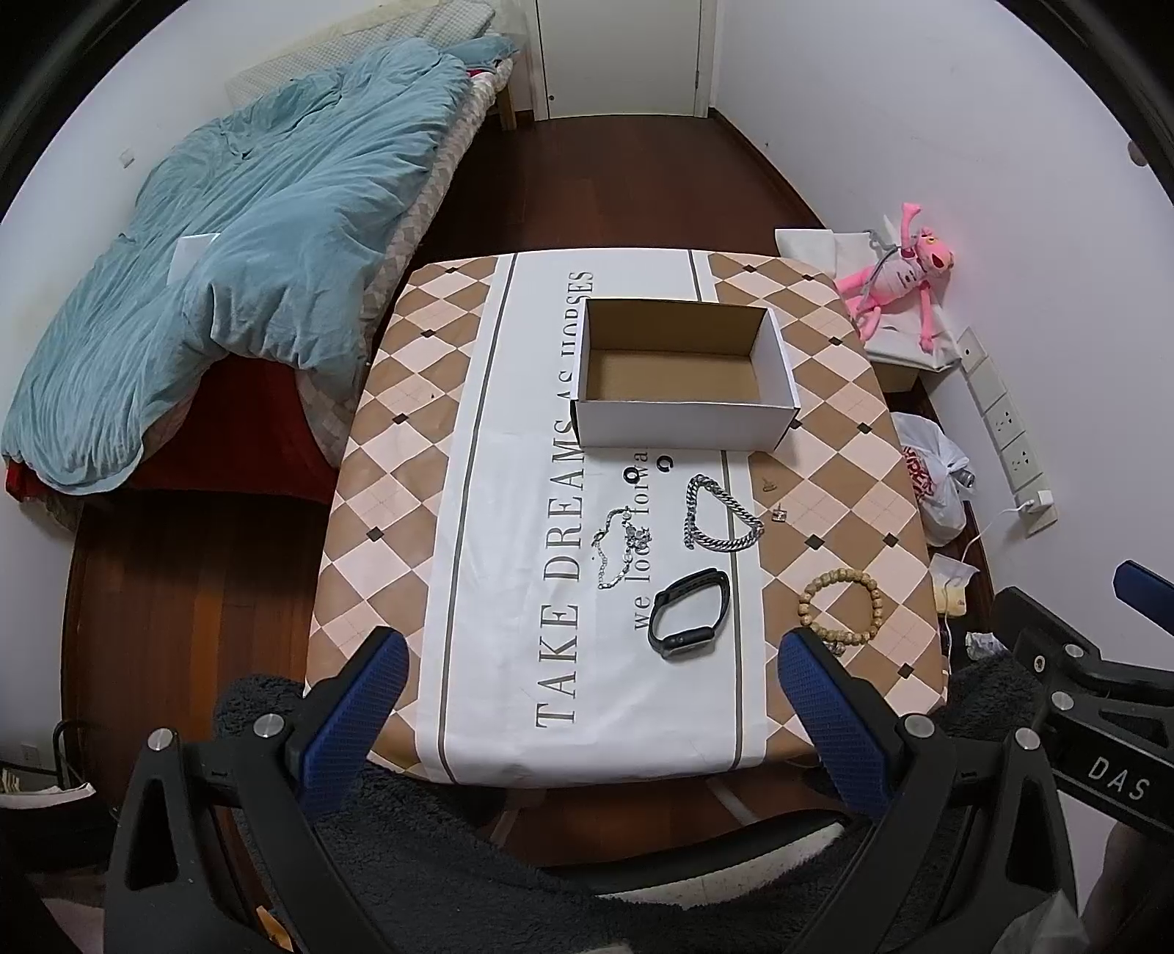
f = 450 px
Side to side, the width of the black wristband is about 2.6 inches.
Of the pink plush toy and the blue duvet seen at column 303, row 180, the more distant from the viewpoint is the pink plush toy.
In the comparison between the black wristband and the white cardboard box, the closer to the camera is the black wristband.
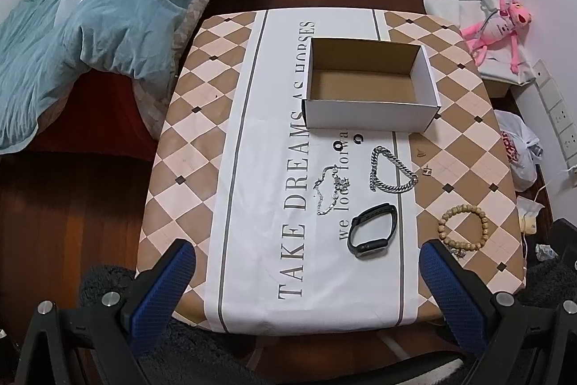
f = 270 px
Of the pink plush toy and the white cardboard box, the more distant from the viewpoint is the pink plush toy.
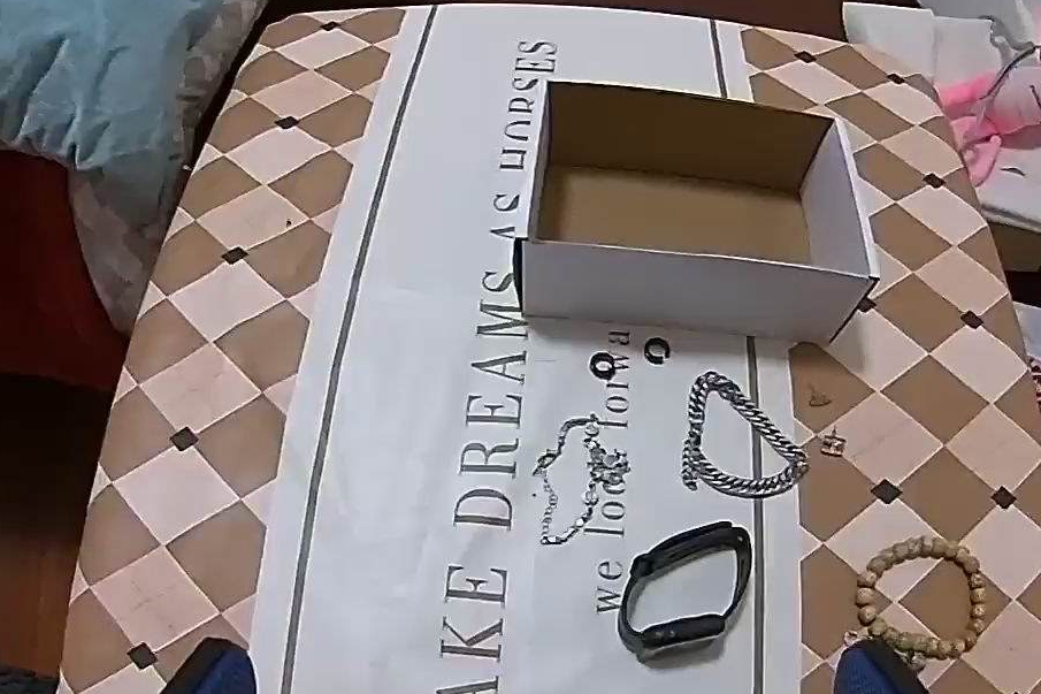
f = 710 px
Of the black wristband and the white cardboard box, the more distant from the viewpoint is the white cardboard box.
